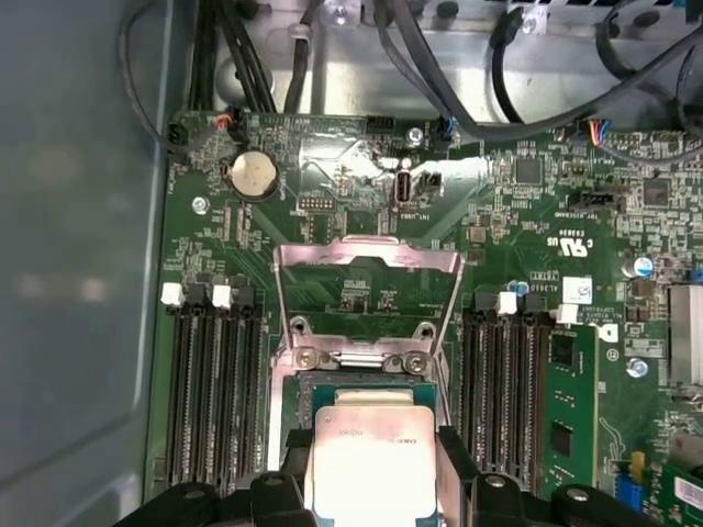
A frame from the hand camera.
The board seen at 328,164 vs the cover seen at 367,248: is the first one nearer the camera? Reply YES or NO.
NO
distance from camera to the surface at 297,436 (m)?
0.143 m
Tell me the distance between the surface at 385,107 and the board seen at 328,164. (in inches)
1.8 in
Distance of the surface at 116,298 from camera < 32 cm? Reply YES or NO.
YES
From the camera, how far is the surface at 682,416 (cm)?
18.7 cm
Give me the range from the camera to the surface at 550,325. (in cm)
18.0 cm
